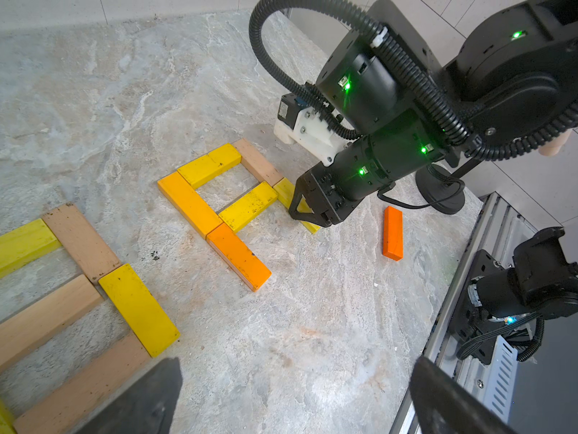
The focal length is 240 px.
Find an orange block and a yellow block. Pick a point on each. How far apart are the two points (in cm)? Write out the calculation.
Orange block: at (253, 272), depth ≈ 28.9 cm
Yellow block: at (152, 326), depth ≈ 23.3 cm
Difference across the image ≈ 9.5 cm
Depth difference = 28.9 − 23.3 = 5.6 cm
Distance = √(difference across the image² + depth difference²) = √(9.5² + 5.6²) = 11.0 cm
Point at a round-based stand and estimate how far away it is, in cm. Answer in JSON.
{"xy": [434, 188], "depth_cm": 49.7}
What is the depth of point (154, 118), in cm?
35.5
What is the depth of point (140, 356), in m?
0.224
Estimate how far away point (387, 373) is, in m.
0.305
